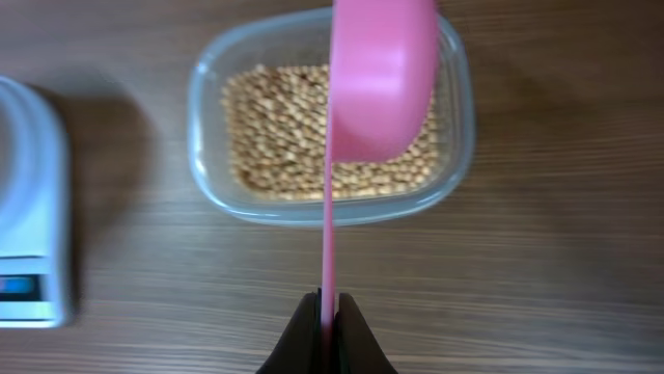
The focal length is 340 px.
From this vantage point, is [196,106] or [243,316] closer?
[196,106]

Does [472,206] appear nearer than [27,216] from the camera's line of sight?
Yes

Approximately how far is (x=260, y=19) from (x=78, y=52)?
17.9 cm

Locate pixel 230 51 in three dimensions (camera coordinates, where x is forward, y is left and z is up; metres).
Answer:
(0.203, 0.059, 0.082)

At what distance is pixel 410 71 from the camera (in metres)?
0.10

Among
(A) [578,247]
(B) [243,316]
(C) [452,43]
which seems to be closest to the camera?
(C) [452,43]

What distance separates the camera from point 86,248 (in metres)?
0.29

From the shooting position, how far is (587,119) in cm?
22.7

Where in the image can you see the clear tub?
(208, 99)

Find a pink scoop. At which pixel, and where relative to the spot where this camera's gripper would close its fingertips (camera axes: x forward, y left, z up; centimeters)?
(383, 72), offset (0.9, -1.7, 7.0)

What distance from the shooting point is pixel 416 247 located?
0.793ft

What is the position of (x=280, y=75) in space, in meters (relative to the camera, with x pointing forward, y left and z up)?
(0.230, 0.033, 0.076)

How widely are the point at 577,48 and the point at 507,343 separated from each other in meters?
0.21

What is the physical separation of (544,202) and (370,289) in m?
0.13

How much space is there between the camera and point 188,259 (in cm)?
27.4

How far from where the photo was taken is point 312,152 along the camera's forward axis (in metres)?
0.23

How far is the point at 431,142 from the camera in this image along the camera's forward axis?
0.21 meters

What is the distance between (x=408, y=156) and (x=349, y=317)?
6.03 inches

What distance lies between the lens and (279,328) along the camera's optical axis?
0.26 meters
